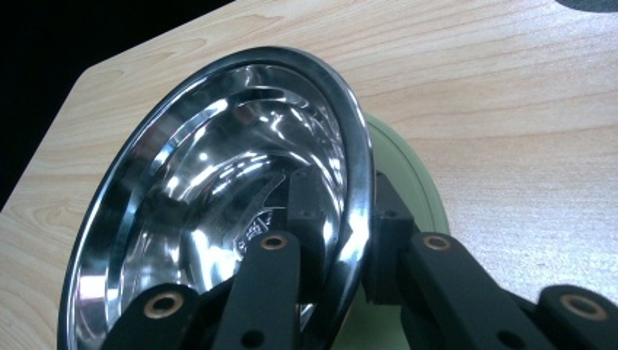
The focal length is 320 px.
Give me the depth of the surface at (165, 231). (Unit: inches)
6.0 inches
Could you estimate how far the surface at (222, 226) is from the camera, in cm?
14.8 centimeters
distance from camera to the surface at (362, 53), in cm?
16.7 centimeters
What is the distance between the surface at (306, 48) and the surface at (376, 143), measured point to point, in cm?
9.2 centimeters
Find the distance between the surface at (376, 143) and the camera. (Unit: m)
0.135 meters
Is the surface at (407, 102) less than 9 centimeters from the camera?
No
